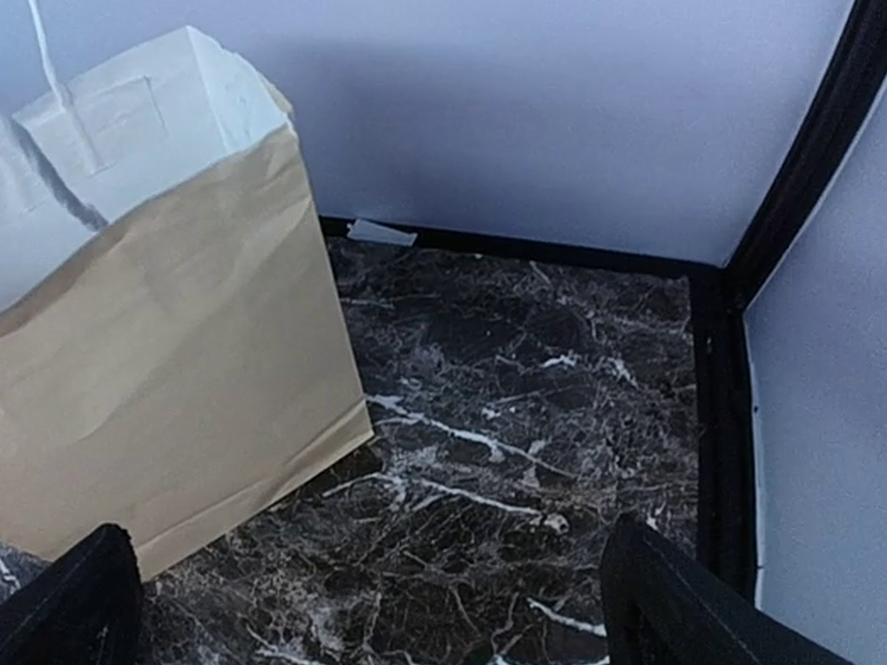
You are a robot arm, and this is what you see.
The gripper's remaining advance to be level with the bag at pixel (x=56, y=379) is 9.2 centimeters.
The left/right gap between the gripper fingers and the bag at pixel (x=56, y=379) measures 11.6 centimeters left.
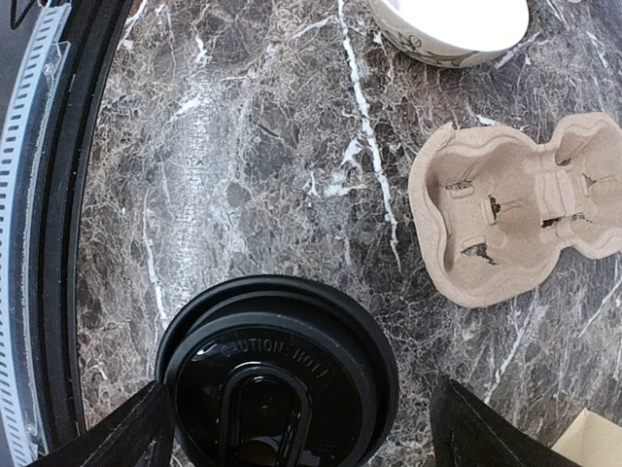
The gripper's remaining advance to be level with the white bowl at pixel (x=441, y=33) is 12.9 centimeters.
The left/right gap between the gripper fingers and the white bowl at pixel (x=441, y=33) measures 8.0 centimeters right.
